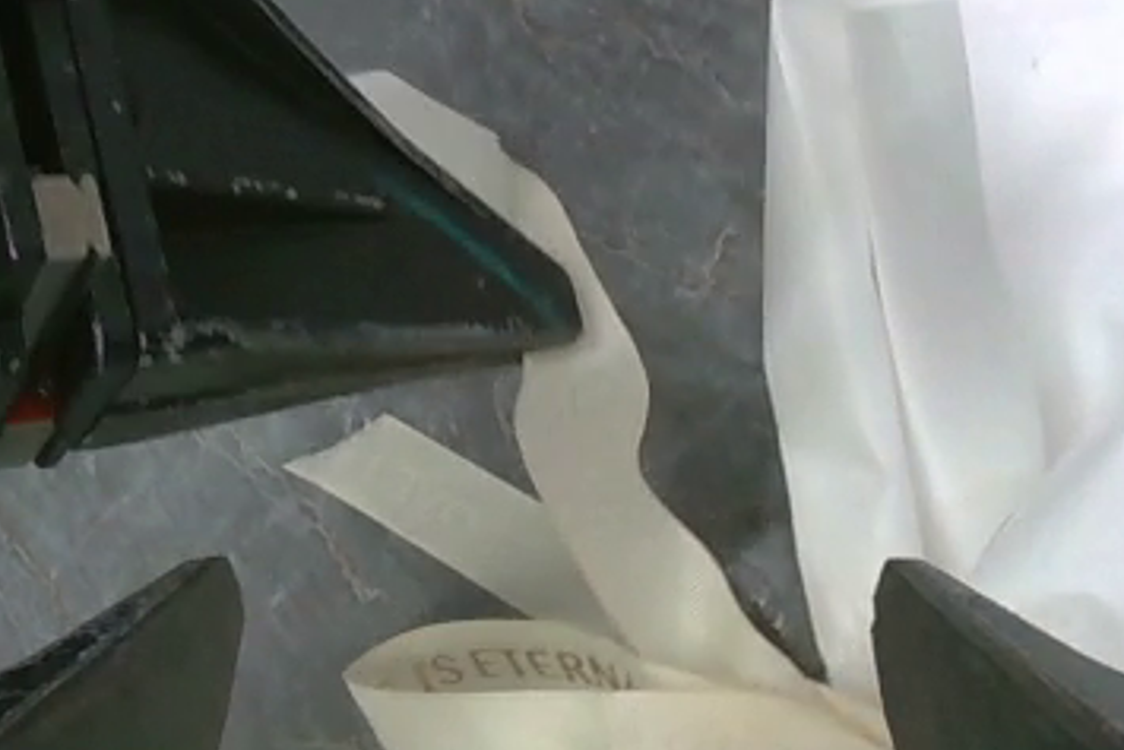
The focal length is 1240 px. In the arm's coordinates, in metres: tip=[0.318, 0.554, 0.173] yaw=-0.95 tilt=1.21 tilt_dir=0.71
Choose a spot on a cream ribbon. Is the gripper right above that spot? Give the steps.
Cream ribbon: at (628, 700)
Where the gripper would land: (678, 696)
Error right in the image ~ -0.010 m
Error up in the image ~ 0.000 m
Image right, in the arm's axes = (cos(yaw), sin(yaw)) = (cos(-0.95), sin(-0.95)) = (0.582, -0.813)
Image up, in the arm's axes = (-sin(yaw), cos(yaw)) = (0.813, 0.582)
Move = error right * image right + error up * image up = -0.010 * (0.582, -0.813) + 0.000 * (0.813, 0.582) = (-0.006, 0.008) m
Target = tip + move = (0.318, 0.554) + (-0.006, 0.008) = (0.312, 0.562) m
Length of the move = sqrt((-0.006)**2 + 0.008**2) = 0.010 m
Lined up (within 0.02 m)? 0.010 < 0.02, so yes
